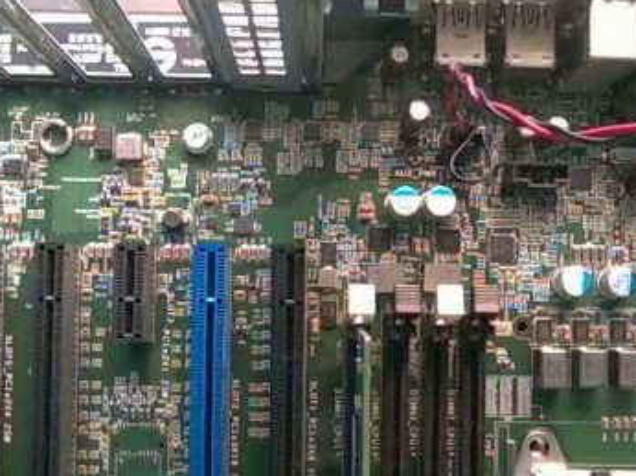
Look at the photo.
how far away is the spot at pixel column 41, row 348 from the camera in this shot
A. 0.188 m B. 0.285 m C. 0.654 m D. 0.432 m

A. 0.188 m

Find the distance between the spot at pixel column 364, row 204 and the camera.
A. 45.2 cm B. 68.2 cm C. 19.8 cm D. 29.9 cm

C. 19.8 cm

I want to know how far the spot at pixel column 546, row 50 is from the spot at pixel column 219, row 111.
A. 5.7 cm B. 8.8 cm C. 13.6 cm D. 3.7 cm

B. 8.8 cm

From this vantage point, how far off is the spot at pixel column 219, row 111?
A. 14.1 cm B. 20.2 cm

B. 20.2 cm

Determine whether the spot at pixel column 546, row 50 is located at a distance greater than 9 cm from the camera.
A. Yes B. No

A. Yes

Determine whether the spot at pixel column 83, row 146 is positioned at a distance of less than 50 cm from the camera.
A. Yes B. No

A. Yes

